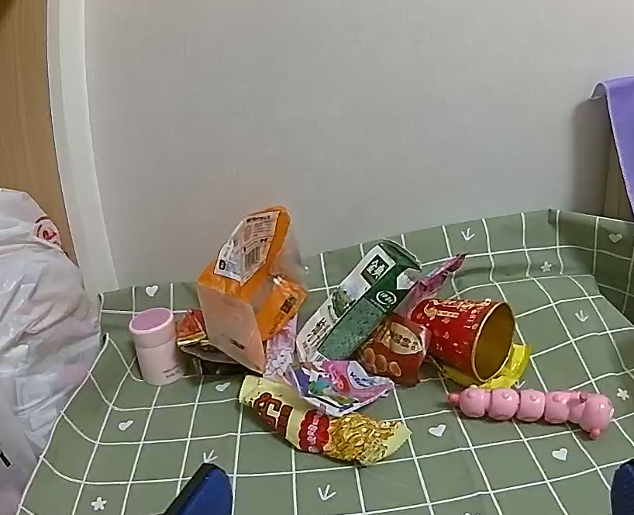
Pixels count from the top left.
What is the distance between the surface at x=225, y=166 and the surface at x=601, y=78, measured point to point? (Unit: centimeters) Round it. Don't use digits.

Forty-five centimetres.

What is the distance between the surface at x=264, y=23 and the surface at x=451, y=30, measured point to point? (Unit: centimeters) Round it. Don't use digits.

Twenty centimetres.

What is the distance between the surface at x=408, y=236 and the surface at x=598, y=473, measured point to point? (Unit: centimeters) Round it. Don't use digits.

Thirty-three centimetres.

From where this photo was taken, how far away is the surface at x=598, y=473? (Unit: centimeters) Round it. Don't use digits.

Thirty centimetres.

